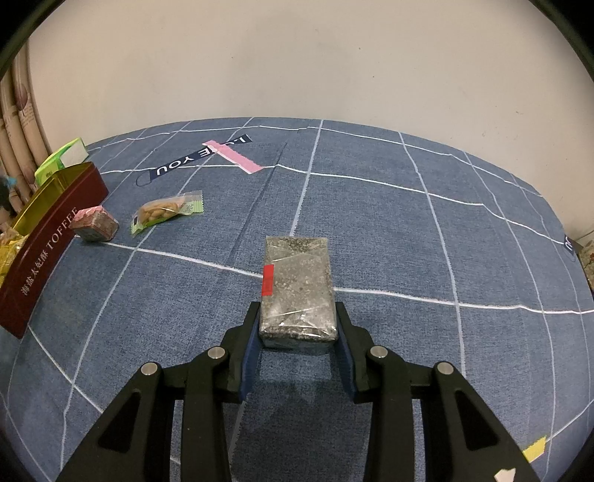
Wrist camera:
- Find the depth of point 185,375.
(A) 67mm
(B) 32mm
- A
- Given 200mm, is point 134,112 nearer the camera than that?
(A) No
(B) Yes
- A
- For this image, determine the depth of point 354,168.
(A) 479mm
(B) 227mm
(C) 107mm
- B
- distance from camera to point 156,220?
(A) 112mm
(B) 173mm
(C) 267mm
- B
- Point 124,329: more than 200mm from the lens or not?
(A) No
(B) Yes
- A
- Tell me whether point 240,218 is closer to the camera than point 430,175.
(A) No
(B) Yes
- B
